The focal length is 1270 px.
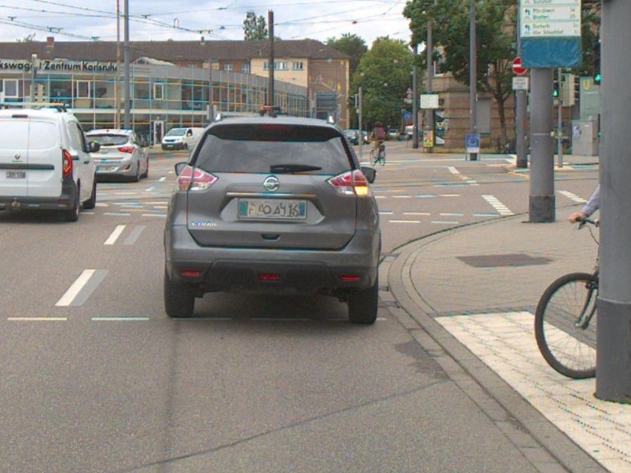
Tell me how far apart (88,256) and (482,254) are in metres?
5.06

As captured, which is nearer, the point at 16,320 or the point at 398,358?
the point at 398,358

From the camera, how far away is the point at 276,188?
979 cm

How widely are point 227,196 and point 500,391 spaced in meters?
2.79

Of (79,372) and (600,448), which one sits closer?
(600,448)

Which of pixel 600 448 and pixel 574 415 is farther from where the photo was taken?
pixel 574 415

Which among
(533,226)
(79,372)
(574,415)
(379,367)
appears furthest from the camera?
(533,226)

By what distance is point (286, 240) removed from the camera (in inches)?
387

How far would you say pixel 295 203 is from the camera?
32.2 feet

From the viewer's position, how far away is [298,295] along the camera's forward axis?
10.2 meters

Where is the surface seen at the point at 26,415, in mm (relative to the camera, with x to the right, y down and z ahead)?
(-1613, 956, 7048)

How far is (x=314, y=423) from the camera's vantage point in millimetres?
7116

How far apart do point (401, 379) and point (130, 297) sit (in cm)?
444

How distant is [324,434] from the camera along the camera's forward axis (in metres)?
6.82

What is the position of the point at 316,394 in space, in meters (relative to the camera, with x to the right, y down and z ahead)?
(0.00, 0.91, 7.85)

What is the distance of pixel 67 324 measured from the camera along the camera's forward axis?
10.4 meters

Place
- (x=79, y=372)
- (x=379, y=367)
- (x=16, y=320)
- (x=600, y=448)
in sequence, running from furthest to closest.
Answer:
(x=16, y=320) → (x=379, y=367) → (x=79, y=372) → (x=600, y=448)

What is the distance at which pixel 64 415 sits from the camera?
713cm

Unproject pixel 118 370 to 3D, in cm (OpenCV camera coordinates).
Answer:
(-131, 85, 844)

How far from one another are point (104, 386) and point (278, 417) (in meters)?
1.26

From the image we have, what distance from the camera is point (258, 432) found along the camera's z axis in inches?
271

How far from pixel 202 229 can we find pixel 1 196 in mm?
10575

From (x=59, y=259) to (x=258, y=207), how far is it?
6.20 metres
